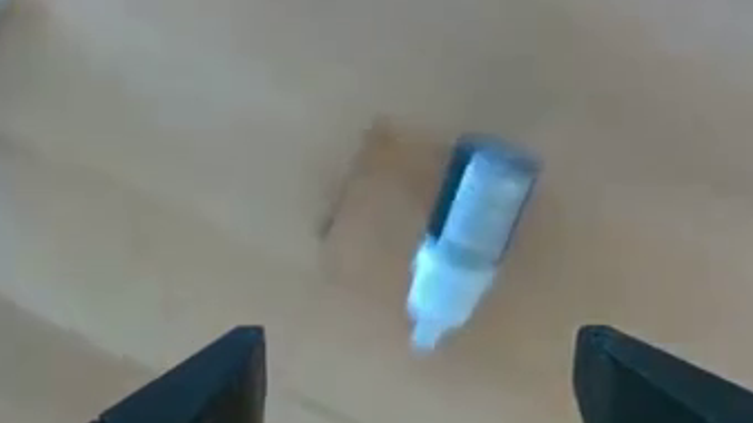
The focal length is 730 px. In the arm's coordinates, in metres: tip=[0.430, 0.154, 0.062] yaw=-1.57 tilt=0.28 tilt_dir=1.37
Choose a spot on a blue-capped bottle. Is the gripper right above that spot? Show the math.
Blue-capped bottle: at (464, 234)
Spot straight below the gripper: (481, 262)
Offset right in the image ≈ -0.004 m
Offset up in the image ≈ 0.006 m
Image right, in the arm's axes = (cos(yaw), sin(yaw)) = (cos(-1.57), sin(-1.57)) = (0.001, -1.000)
Image up, in the arm's axes = (-sin(yaw), cos(yaw)) = (1.000, 0.001)
Move = offset right * image right + offset up * image up = -0.004 * (0.001, -1.000) + 0.006 * (1.000, 0.001) = (0.006, 0.004) m
New position = tip + move = (0.430, 0.154) + (0.006, 0.004) = (0.436, 0.158) m
Distance to move = sqrt(0.006^2 + 0.004^2) = 0.007 m
Lined up (within 0.02 m)? 0.007 < 0.02, so yes
